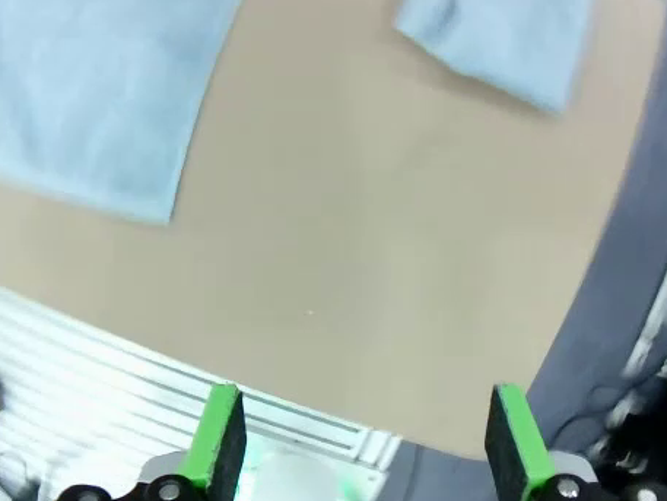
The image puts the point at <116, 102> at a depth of 49cm.
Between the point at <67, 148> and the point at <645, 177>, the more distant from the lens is the point at <645, 177>.
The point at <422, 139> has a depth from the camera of 52cm.
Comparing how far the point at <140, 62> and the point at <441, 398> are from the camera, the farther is the point at <441, 398>.
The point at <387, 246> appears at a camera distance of 54cm.
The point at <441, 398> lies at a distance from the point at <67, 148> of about 49cm.
